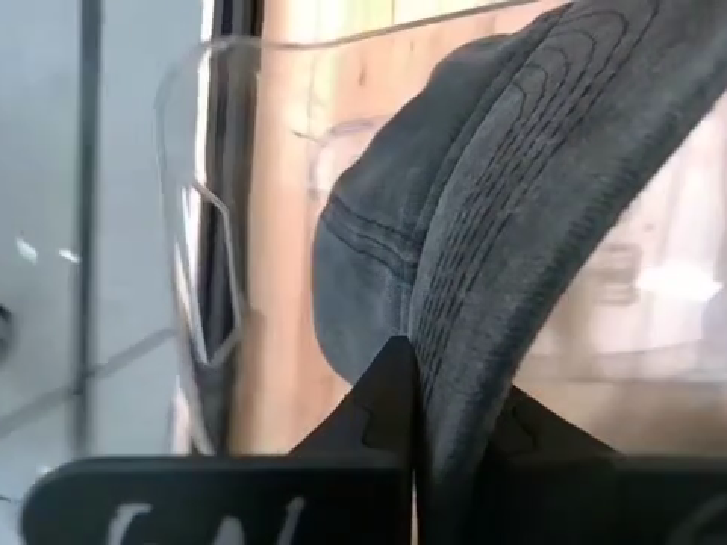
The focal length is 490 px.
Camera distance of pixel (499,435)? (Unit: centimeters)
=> roughly 6.4 cm
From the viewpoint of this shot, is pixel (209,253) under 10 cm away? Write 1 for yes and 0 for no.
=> 0
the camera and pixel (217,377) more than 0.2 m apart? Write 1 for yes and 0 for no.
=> 1
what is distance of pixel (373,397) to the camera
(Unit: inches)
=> roughly 2.9 in
